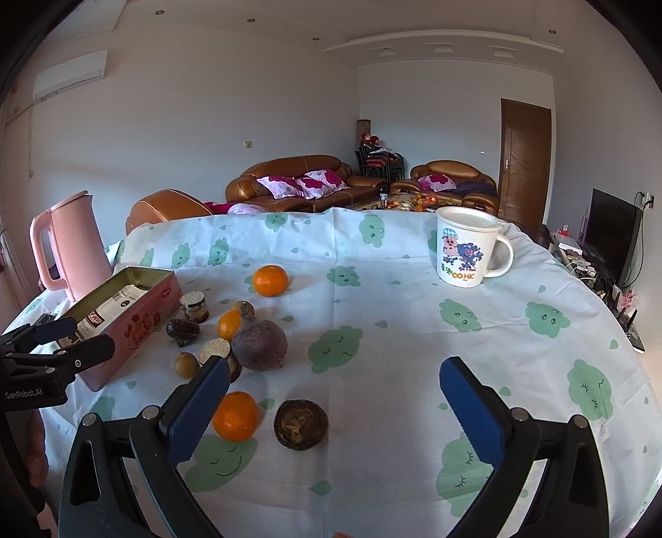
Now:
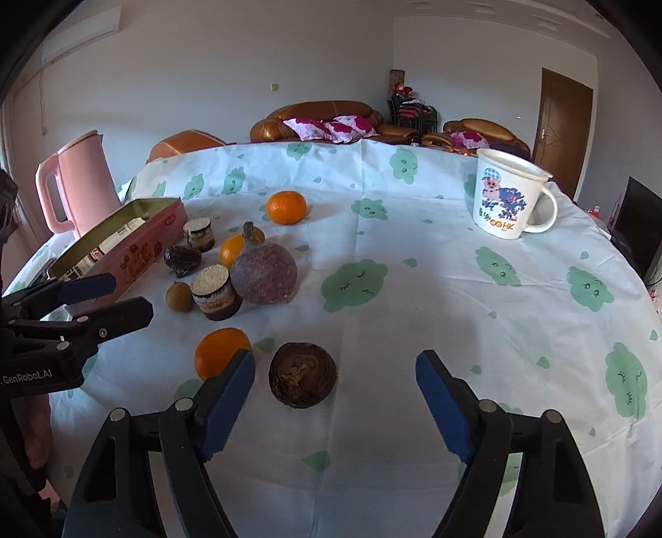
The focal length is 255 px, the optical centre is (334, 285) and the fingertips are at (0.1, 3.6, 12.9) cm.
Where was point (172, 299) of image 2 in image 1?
[181, 368]
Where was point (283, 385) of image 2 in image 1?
[287, 433]
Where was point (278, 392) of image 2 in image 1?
[283, 439]
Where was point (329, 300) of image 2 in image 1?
[315, 363]
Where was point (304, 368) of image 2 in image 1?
[302, 419]
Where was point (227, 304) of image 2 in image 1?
[231, 371]
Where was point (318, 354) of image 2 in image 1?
[312, 408]
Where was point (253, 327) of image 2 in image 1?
[255, 390]
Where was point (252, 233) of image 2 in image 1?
[247, 312]
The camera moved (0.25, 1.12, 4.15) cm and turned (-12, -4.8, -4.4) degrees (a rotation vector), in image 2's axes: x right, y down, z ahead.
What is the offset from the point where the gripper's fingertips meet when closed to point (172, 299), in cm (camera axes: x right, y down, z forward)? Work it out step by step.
Match in image 1: (181, 368)
Lens distortion: too large to triangulate
Depth ≈ 17.4 cm
Right of the camera ≈ -13.0 cm
Down from the camera ≈ 1.2 cm
Offset = (right, down, depth) − fingertips = (-13.0, 1.2, 17.4) − (0.1, 3.6, 12.9) = (-13.1, -2.4, 4.5) cm
Would closing now pinch that exact spot? no
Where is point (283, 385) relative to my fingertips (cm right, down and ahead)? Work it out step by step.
Match in image 1: (287, 433)
Lens distortion: too large to triangulate
Depth ≈ 12.4 cm
Right of the camera ≈ -2.7 cm
Down from the camera ≈ 5.2 cm
Offset = (right, down, depth) − fingertips = (-2.7, 5.2, 12.4) − (0.1, 3.6, 12.9) = (-2.8, 1.6, -0.5) cm
Would closing now pinch that exact spot? maybe
